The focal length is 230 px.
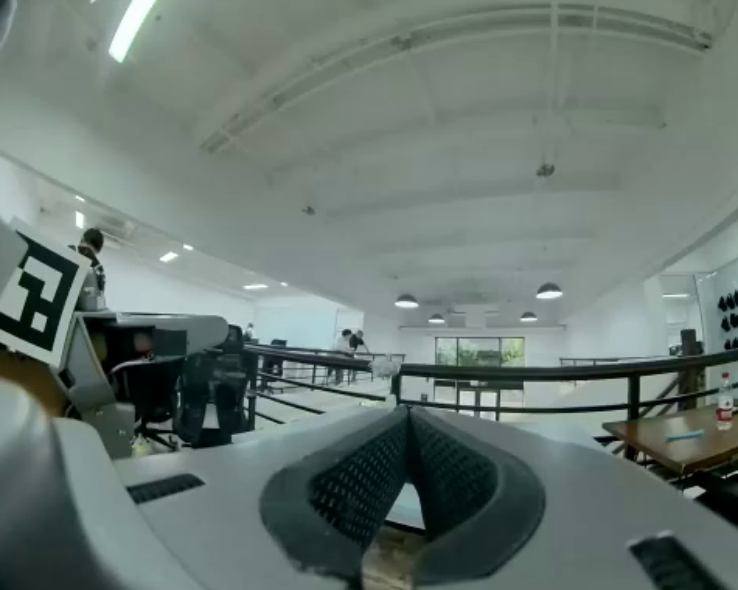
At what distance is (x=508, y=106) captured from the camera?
1.77 meters

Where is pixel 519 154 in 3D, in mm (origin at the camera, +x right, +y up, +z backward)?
(1840, 1818, -2319)

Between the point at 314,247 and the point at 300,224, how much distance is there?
569mm

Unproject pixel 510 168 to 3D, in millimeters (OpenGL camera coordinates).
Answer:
(1850, 1745, -2575)

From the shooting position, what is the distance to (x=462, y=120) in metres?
2.11

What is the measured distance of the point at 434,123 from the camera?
2.24 meters

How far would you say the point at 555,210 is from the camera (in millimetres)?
2998

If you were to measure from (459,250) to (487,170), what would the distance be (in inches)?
86.09

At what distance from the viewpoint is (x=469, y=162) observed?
2.67 m

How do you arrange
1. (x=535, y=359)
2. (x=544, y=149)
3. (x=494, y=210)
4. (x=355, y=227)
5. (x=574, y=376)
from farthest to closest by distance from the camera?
1. (x=535, y=359)
2. (x=355, y=227)
3. (x=494, y=210)
4. (x=544, y=149)
5. (x=574, y=376)

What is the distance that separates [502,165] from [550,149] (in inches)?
26.18

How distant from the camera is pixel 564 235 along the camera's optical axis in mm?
3490

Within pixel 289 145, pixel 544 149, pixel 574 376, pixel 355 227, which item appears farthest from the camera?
pixel 355 227

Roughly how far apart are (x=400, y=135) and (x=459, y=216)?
185.1cm

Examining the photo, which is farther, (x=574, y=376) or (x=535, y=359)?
(x=535, y=359)

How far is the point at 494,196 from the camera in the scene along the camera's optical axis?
3143mm

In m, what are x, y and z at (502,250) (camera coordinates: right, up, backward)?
(2.796, 0.956, -4.399)

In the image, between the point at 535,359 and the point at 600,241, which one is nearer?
the point at 600,241

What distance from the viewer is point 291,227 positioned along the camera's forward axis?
4125 millimetres

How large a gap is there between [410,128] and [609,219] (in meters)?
3.78

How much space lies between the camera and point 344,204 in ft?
13.31

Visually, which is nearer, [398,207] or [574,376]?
[574,376]

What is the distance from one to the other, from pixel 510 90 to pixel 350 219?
338.4 cm
